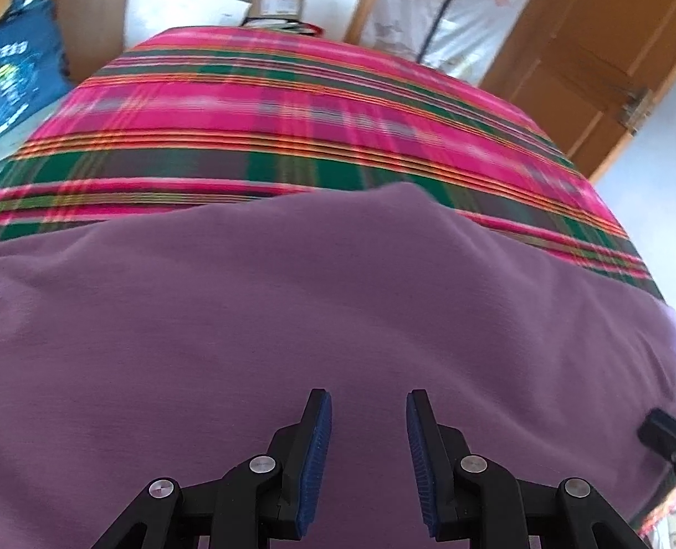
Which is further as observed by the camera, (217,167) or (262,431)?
(217,167)

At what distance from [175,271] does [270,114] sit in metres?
0.191

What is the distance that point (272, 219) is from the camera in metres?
0.158

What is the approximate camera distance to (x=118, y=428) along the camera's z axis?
0.094m

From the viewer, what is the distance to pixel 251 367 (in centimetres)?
11.9

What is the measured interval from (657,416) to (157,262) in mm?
322

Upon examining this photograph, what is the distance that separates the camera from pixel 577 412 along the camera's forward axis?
143mm

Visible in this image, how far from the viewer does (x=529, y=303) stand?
17.5 cm

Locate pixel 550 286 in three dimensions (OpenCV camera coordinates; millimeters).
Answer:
(141, 5, 196)

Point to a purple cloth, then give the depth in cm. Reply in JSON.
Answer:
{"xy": [319, 318], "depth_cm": 13.7}

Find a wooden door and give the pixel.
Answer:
[613,41]

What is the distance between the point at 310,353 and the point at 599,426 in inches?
6.84

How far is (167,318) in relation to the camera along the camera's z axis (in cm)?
12.2

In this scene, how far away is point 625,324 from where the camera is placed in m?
0.207

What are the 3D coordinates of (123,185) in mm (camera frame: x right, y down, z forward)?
(-135, -59, 180)

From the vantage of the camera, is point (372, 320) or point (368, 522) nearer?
point (368, 522)

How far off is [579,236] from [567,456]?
271 millimetres

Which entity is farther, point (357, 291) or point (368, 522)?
point (357, 291)

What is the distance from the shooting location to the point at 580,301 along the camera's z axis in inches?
7.84
